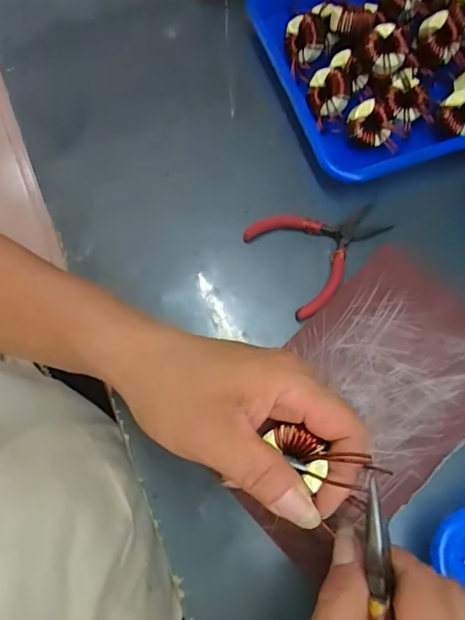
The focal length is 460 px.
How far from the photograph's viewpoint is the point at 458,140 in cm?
39.6

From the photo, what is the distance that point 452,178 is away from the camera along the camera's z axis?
1.333 feet

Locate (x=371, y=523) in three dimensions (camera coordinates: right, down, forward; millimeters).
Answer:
(66, 101, 217)

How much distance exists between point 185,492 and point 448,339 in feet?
0.768

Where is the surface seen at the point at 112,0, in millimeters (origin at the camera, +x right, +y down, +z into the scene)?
(-156, -403, 597)

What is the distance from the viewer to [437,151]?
394 millimetres

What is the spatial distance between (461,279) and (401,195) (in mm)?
89

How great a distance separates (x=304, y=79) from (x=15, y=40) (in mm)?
445

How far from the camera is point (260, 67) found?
476 millimetres

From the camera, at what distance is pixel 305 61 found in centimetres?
44.4

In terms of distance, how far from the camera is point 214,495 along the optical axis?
0.324 meters

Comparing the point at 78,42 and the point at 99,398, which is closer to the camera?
the point at 99,398

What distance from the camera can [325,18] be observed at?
0.450m

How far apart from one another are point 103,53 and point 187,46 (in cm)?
24.7

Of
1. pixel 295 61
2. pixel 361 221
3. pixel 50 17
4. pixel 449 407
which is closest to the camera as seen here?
pixel 449 407

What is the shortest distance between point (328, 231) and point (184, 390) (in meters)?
0.231

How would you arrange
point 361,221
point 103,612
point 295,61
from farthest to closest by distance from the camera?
1. point 295,61
2. point 361,221
3. point 103,612

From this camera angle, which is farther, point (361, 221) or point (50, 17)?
point (50, 17)

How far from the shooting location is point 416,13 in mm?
452

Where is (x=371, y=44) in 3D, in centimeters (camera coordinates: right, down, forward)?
(12.5, -23.9, 41.3)

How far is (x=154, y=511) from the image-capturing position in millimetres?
327

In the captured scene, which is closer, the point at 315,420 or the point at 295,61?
the point at 315,420

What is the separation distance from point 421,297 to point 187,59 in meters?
0.344
